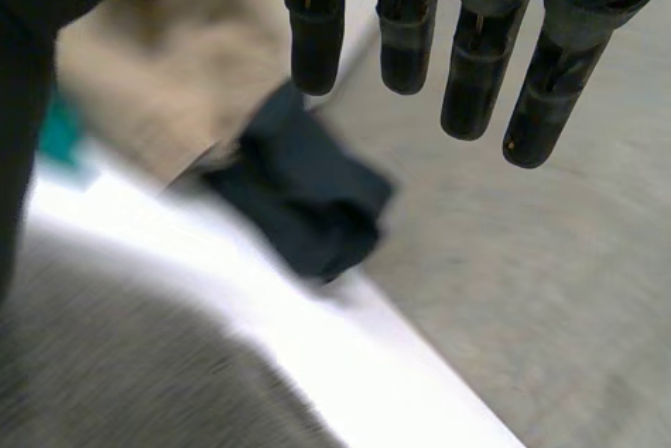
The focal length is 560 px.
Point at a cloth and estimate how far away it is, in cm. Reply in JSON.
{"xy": [314, 199], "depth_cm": 56.4}
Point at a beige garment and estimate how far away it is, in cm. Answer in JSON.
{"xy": [168, 68], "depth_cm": 57.6}
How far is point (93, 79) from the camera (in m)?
0.472
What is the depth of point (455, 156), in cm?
73.0
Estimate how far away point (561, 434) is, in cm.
58.8
